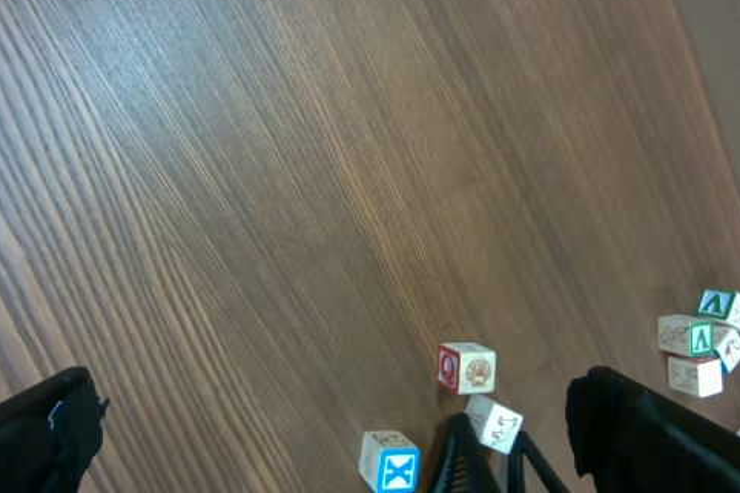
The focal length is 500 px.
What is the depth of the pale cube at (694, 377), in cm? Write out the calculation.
True size: about 3.4 cm
Edges: (694, 395), (696, 358)
Size in pixels = sqrt((696 - 694)^2 + (395 - 358)^2) = 37 px
Distance = focal length * true size / size in pixels = 500 * 3.4 / 37 = 45.9 cm
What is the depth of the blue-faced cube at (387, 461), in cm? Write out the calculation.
True size: about 4.2 cm
Edges: (360, 461), (421, 461)
Size in pixels = 421 - 360 = 61 px
Distance = focal length * true size / size in pixels = 500 * 4.2 / 61 = 34.4 cm
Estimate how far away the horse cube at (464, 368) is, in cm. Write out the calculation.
True size: about 3.9 cm
Edges: (439, 368), (495, 368)
Size in pixels = 495 - 439 = 56 px
Distance = focal length * true size / size in pixels = 500 * 3.9 / 56 = 34.8 cm
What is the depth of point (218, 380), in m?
0.320
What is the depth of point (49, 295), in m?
0.288
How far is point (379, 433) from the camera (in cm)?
35.6
